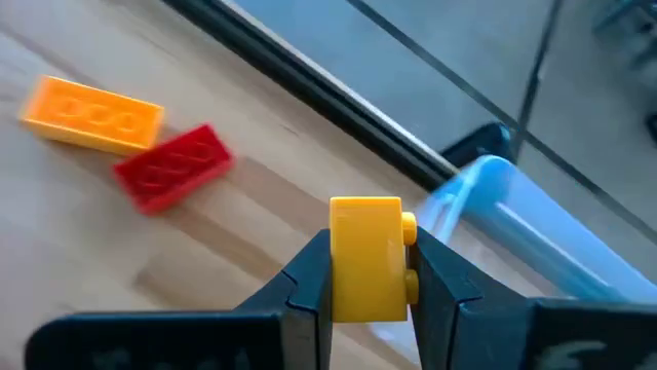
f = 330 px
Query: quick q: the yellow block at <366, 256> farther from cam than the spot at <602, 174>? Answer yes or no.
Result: no
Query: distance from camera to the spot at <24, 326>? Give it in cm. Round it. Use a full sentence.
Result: The distance between the lens and the spot at <24, 326> is 17 centimeters.
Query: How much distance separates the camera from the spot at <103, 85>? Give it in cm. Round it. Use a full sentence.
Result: In this image, the depth of the spot at <103, 85> is roughly 23 centimeters.
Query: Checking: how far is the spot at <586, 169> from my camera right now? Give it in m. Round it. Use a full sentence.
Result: The spot at <586, 169> appears at a camera distance of 1.88 meters.
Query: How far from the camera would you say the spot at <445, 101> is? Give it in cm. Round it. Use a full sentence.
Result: The distance between the lens and the spot at <445, 101> is 166 centimeters.
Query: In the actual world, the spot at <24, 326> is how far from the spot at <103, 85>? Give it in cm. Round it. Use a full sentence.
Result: The direct distance between the spot at <24, 326> and the spot at <103, 85> works out to 15 centimeters.
